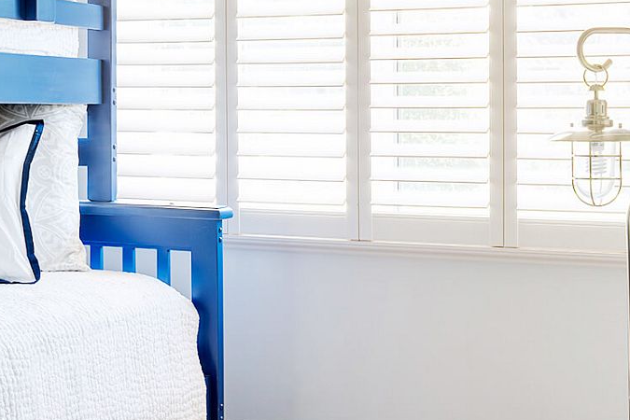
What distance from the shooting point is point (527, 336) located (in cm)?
293

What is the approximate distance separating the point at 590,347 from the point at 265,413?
3.49 feet

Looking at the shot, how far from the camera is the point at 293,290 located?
10.5ft

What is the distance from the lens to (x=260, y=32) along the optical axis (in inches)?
124

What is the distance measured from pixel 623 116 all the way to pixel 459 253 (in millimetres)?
613

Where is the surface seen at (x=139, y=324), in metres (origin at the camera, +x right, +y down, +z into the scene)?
(-0.43, 0.28, 2.48)

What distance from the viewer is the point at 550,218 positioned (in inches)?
112

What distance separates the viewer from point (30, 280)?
2.49m

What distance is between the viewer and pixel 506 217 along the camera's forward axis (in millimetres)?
2881

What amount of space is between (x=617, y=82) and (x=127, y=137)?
5.17ft

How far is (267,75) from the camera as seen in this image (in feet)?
10.4

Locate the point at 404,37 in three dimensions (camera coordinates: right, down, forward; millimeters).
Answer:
(269, -516, 3001)

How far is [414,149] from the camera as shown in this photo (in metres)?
2.97

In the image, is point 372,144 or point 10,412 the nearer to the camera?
point 10,412

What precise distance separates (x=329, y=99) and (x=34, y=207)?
94cm

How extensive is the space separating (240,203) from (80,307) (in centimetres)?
95

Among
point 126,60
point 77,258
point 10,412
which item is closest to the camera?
point 10,412

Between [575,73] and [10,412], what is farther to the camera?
[575,73]

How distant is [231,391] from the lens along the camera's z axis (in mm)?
3320

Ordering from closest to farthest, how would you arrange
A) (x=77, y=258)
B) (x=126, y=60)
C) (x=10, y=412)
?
(x=10, y=412) → (x=77, y=258) → (x=126, y=60)

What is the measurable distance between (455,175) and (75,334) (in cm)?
121

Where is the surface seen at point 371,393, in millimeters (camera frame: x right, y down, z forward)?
(177, 569, 3142)
